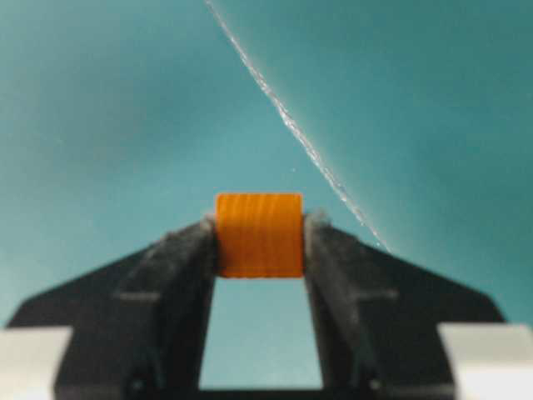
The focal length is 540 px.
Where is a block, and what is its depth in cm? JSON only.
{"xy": [259, 234], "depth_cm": 14.5}
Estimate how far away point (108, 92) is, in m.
0.328
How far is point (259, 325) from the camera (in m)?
0.319
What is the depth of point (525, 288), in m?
0.319
